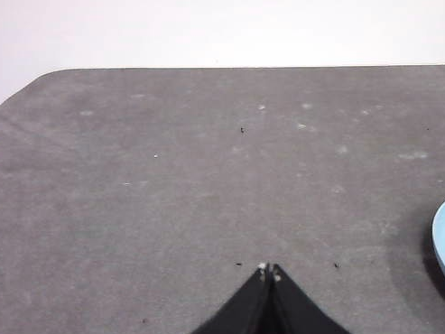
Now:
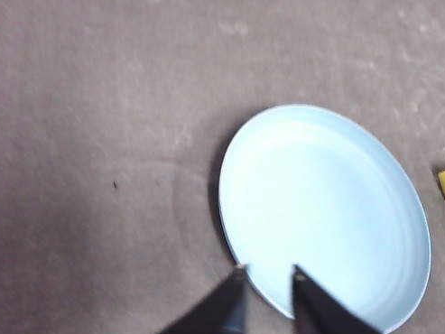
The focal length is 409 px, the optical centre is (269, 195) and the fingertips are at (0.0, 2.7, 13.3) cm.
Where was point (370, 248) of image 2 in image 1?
out of view
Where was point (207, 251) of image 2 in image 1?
[441, 318]
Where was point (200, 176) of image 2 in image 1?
[413, 255]
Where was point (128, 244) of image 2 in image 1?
[356, 310]
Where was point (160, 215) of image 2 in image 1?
[381, 286]
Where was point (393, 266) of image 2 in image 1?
out of view
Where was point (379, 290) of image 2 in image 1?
out of view
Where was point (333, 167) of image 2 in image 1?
out of view
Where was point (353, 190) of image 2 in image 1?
out of view
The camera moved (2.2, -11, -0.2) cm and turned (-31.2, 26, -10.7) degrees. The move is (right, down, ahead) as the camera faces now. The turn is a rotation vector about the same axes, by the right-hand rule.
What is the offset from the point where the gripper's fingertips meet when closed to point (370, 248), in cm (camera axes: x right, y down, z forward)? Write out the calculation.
Same point in image 1: out of view, so can't triangulate
Estimated depth ≈ 35.7 cm
Right of the camera = (x − centre x) × depth ÷ focal length = (370 − 269) × 35.7 ÷ 409 = 8.8 cm
Down from the camera = (y − centre y) × depth ÷ focal length = (248 − 195) × 35.7 ÷ 409 = 4.6 cm
From the fingertips = (right, down, depth) − fingertips = (8.8, 4.6, 35.7) − (0.0, 2.7, 13.3) = (8.8, 1.9, 22.4) cm
Would the fingertips close on that exact spot? no
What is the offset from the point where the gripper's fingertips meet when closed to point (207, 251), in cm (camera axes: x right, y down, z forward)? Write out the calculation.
Same point in image 1: (441, 318)
Lens distortion: small
With the camera's turn undone = (441, 318) rotated by (31.2, -26, 10.7) degrees = (239, 97)
Parallax in y = 97 − 251 = -154 px
Pixels from centre = 97 − 195 = -98 px
Depth = (focal length × move down − pixels from centre × move ahead) ÷ parallax = (409 × (-11) − (-98) × (-0.2)) ÷ (-154) = (-4499 − 19.6) ÷ (-154) = -4518.6 ÷ (-154) = 29.3 cm
Right of the camera = (x − centre x) × depth ÷ focal length = (207 − 269) × 29.3 ÷ 409 = -4.4 cm
Down from the camera = (y − centre y) × depth ÷ focal length = (251 − 195) × 29.3 ÷ 409 = 4.0 cm
From the fingertips = (right, down, depth) − fingertips = (-4.4, 4.0, 29.3) − (0.0, 2.7, 13.3) = (-4.4, 1.3, 16.0) cm
Would the fingertips close on that exact spot? no
